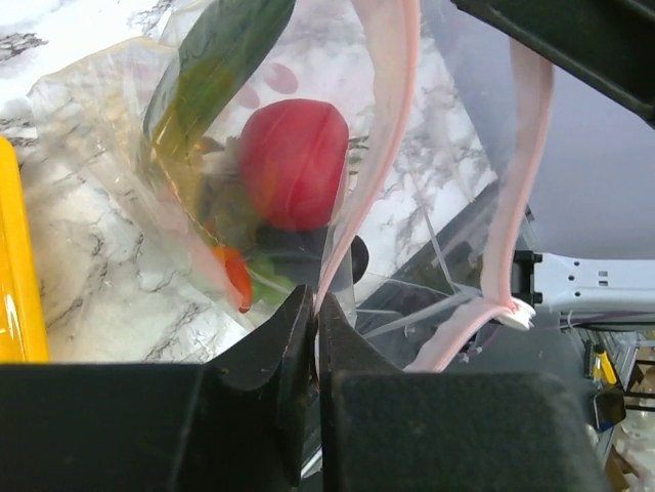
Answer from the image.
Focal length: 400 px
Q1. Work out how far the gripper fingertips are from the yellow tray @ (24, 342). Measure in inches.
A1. About 8.8 inches

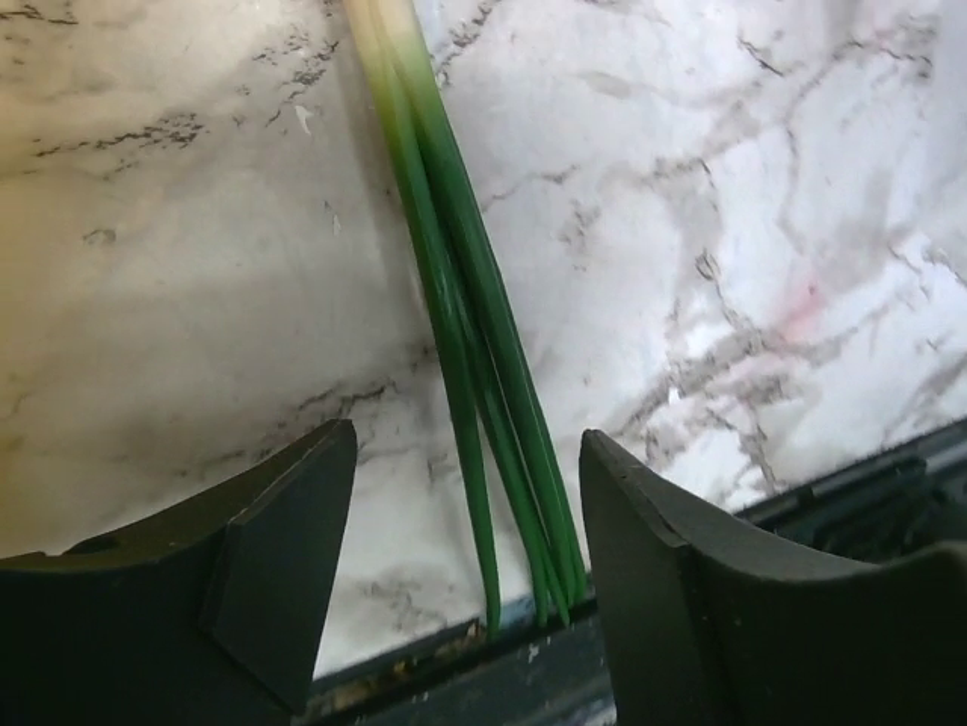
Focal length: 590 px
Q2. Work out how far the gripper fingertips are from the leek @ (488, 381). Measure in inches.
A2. About 1.2 inches

